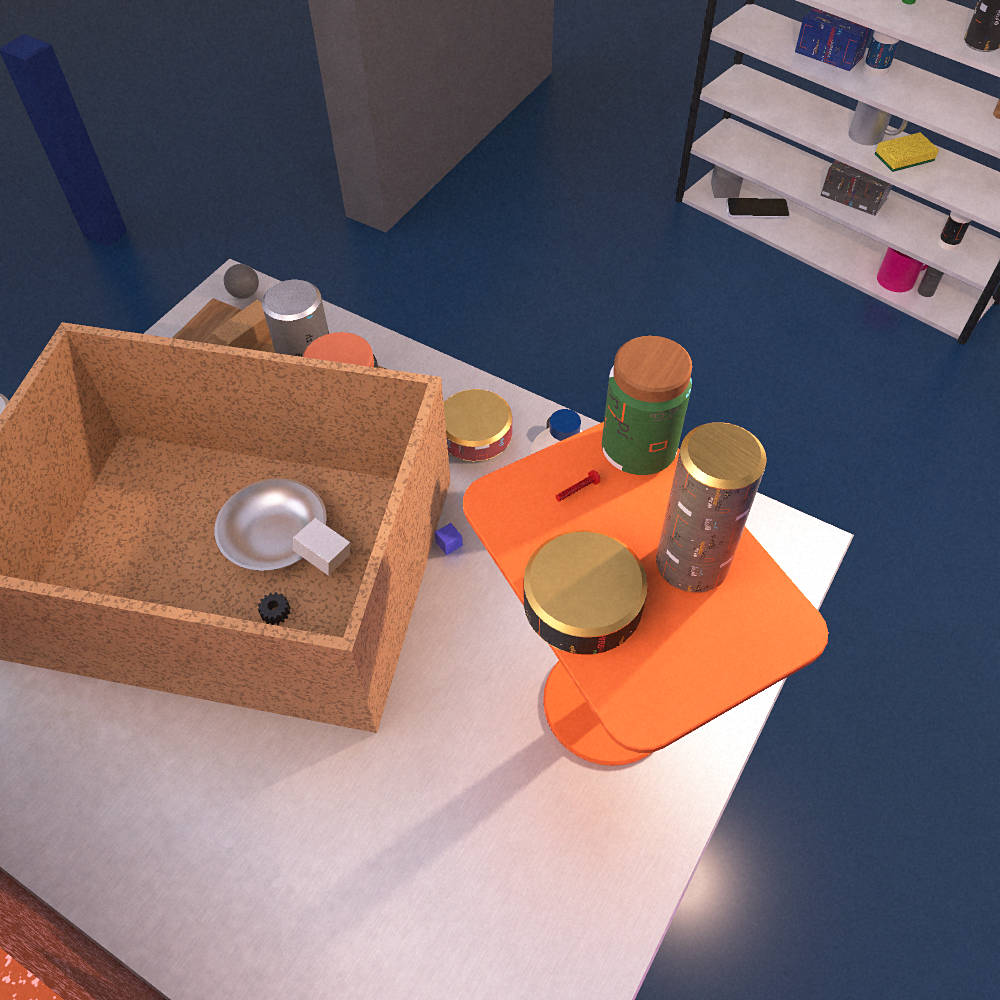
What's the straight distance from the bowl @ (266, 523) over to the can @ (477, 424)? 25.5 cm.
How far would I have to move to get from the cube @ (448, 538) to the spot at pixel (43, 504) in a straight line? 41.6 cm.
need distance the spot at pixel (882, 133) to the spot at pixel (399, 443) 155.2 cm.
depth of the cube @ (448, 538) 99.5 cm.
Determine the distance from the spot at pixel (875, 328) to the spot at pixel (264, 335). 148.3 cm.
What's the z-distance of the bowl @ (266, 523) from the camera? 102.5 cm.
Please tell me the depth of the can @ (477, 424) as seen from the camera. 106.6 cm.
